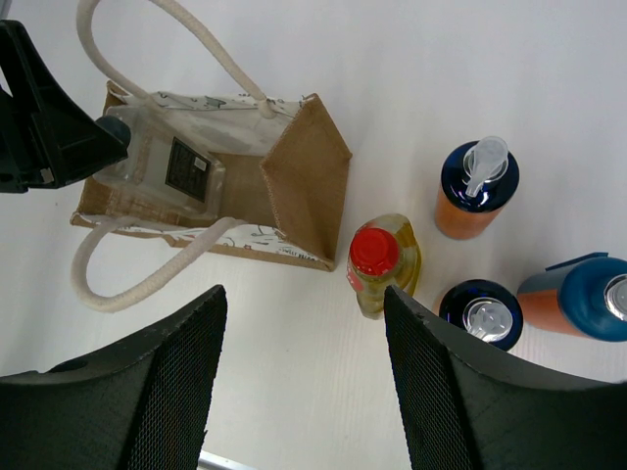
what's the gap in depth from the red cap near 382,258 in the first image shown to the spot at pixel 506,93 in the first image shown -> 7.8 inches
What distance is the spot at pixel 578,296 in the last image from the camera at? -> 9.8 inches
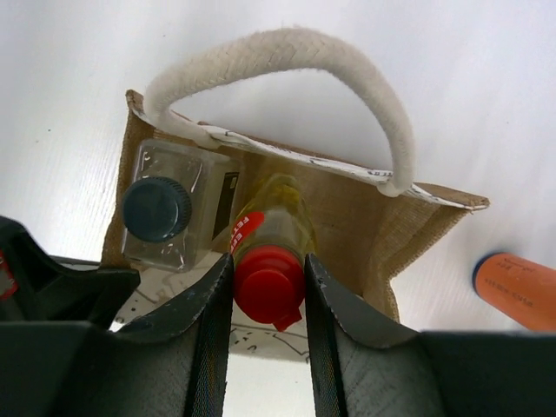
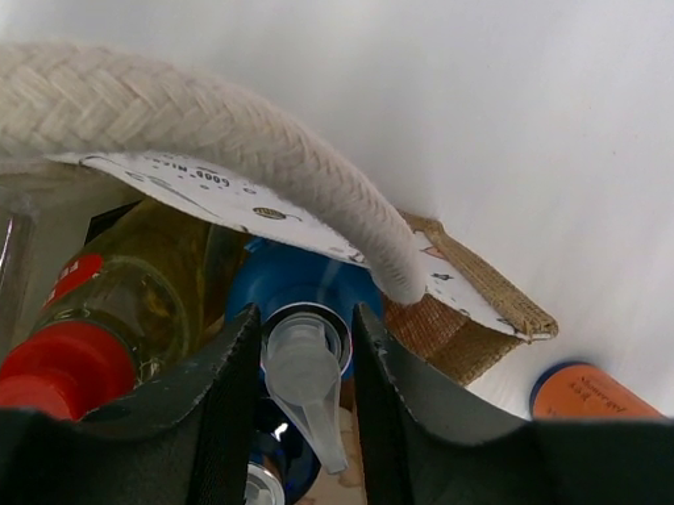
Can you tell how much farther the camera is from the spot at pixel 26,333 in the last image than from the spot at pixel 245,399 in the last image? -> 1.8 inches
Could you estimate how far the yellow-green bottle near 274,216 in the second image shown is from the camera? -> 7.2 inches
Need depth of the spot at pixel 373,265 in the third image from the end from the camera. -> 8.9 inches
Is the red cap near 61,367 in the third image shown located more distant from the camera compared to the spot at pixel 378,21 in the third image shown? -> no
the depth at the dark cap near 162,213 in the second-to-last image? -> 7.0 inches
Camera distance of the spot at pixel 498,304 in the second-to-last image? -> 12.4 inches
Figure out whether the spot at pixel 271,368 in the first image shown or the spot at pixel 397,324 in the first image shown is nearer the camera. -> the spot at pixel 397,324 in the first image shown
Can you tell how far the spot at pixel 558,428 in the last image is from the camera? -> 1.4 inches
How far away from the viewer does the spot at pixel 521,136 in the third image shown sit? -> 12.2 inches
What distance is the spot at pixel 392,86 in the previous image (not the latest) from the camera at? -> 13.4 inches
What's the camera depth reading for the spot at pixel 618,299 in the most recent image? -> 13.1 inches
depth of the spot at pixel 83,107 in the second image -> 13.7 inches
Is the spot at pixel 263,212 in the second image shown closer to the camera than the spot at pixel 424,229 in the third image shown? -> yes
